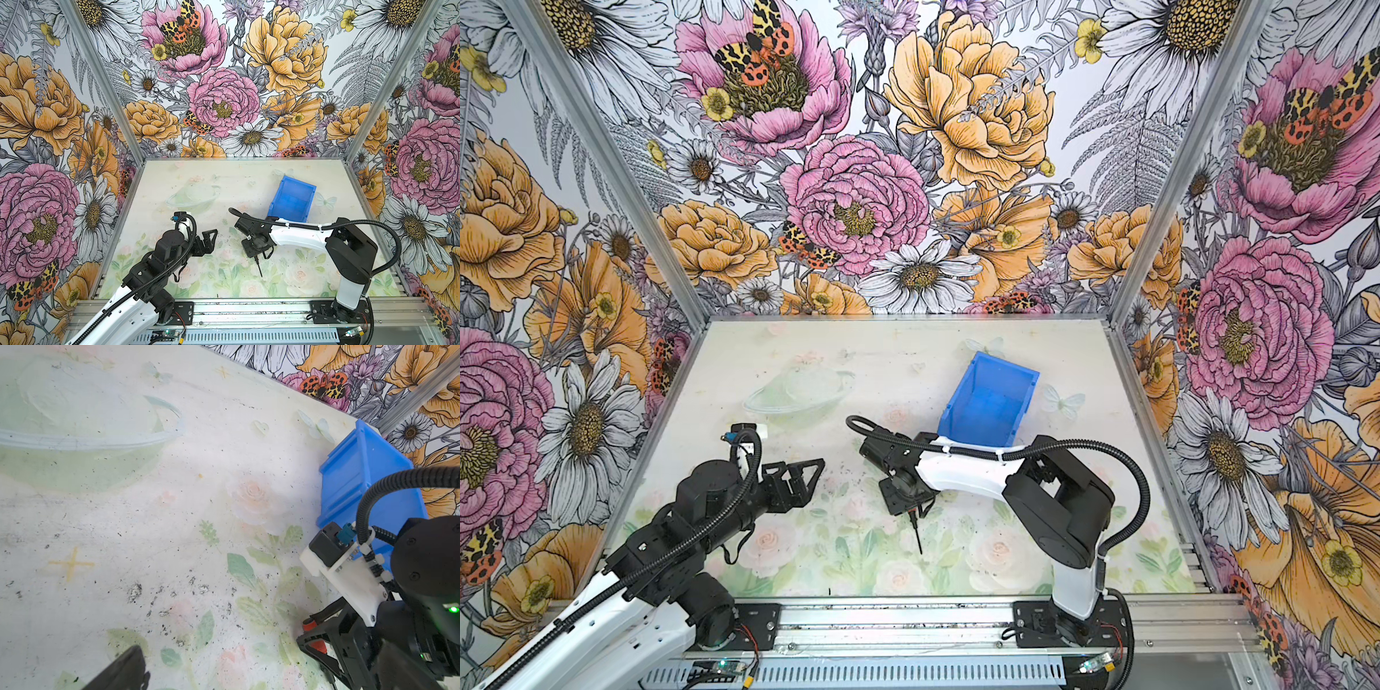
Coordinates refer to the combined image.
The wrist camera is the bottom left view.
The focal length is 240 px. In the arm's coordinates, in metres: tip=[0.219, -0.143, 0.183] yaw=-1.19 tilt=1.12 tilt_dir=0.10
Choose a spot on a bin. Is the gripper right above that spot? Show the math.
Bin: at (362, 481)
Spot straight below the gripper: (168, 680)
Gap right in the picture ≈ 0.208 m
Gap up in the picture ≈ 0.234 m
Picture right, in the arm's axes = (cos(yaw), sin(yaw)) = (cos(-1.19), sin(-1.19)) = (0.372, -0.928)
Picture up, in the arm's axes = (-sin(yaw), cos(yaw)) = (0.928, 0.372)
Move = gap right × picture right + gap up × picture up = 0.208 × (0.372, -0.928) + 0.234 × (0.928, 0.372) = (0.295, -0.106) m
Target = tip + move = (0.219, -0.143) + (0.295, -0.106) = (0.514, -0.249) m
Length of the move = √(0.295² + (-0.106)²) = 0.313 m
Lined up (within 0.02 m)? 0.313 ≥ 0.02, so no
